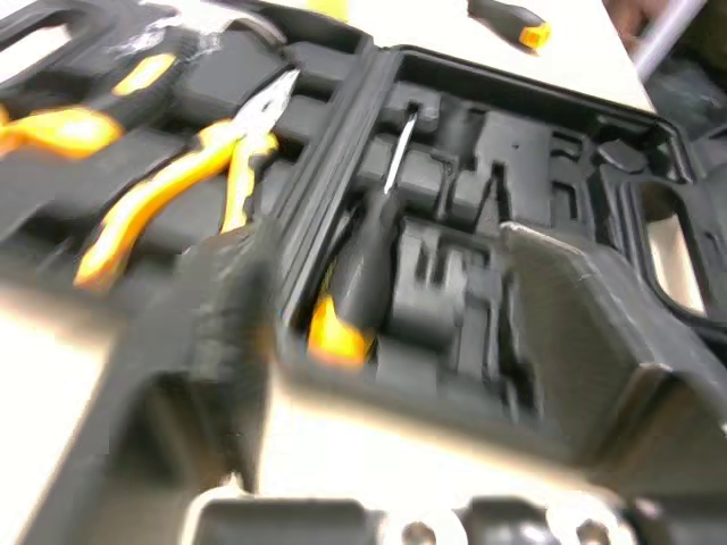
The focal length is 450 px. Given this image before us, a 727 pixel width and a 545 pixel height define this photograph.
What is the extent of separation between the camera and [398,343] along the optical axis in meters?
0.17

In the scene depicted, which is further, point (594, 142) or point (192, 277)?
point (594, 142)

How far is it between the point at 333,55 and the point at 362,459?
218 millimetres

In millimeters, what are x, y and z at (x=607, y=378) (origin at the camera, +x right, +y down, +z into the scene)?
(35, 15, 64)

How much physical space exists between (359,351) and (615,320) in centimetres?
10.5

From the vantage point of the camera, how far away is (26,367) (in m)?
0.17

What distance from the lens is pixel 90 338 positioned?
18.2 cm

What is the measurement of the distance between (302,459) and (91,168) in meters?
0.14

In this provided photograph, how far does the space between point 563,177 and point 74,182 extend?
0.24 metres

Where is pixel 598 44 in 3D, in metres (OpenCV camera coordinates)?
(0.219, -0.213, 0.414)

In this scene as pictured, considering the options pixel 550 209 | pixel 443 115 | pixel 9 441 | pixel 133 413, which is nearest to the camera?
pixel 133 413

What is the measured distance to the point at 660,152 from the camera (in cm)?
26.5

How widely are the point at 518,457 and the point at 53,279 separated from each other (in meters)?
0.18

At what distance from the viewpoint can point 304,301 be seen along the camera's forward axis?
0.539 feet

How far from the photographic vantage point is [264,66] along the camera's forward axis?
0.24 m

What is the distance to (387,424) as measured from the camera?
17.1 cm

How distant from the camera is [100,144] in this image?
192 millimetres

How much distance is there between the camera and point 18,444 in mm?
153

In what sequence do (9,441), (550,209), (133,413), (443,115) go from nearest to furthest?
1. (133,413)
2. (9,441)
3. (550,209)
4. (443,115)

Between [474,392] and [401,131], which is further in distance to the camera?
[401,131]

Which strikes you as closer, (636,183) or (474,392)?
(474,392)

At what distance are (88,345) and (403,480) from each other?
136mm

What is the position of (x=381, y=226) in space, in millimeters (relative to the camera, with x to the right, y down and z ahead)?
(7, -19, 189)
